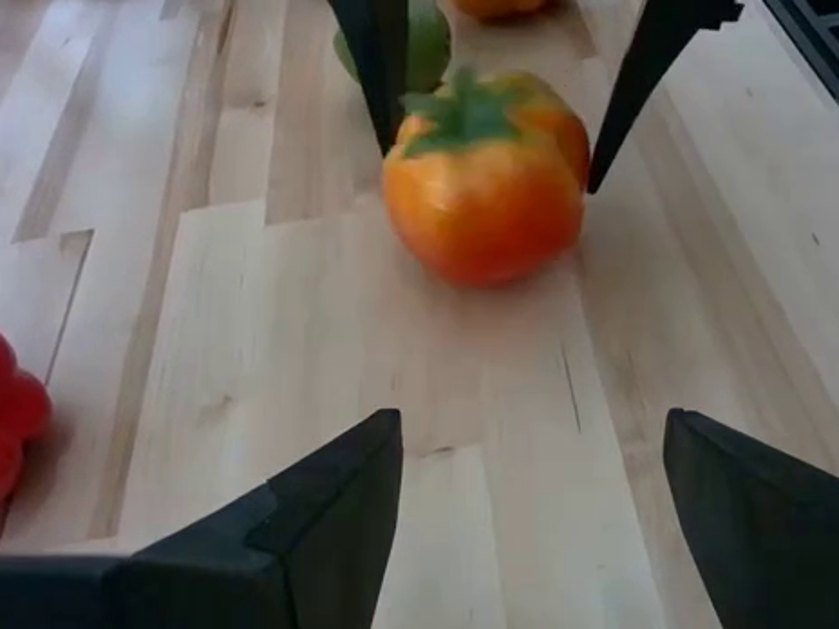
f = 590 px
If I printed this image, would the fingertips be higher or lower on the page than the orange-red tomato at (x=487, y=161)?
Lower
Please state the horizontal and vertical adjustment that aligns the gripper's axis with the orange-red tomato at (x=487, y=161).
Left by 0.009 m, up by 0.042 m
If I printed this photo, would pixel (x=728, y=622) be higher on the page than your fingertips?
No
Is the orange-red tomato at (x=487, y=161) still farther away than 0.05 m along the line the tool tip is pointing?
Yes
